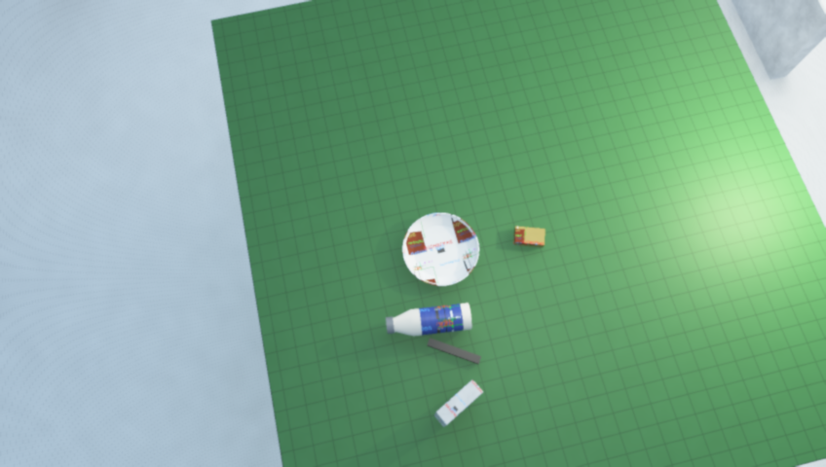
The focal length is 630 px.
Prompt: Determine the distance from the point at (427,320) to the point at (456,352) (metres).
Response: 0.084 m.

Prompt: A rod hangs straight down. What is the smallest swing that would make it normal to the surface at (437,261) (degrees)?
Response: 0 deg.

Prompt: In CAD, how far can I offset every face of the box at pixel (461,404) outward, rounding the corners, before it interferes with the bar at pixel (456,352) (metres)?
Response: 0.043 m.

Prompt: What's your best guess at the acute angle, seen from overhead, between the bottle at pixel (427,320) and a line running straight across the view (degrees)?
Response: 7 deg.

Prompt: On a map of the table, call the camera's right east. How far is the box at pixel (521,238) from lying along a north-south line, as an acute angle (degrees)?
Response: 83 deg.

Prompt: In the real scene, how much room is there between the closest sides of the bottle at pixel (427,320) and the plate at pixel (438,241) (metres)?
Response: 0.039 m.

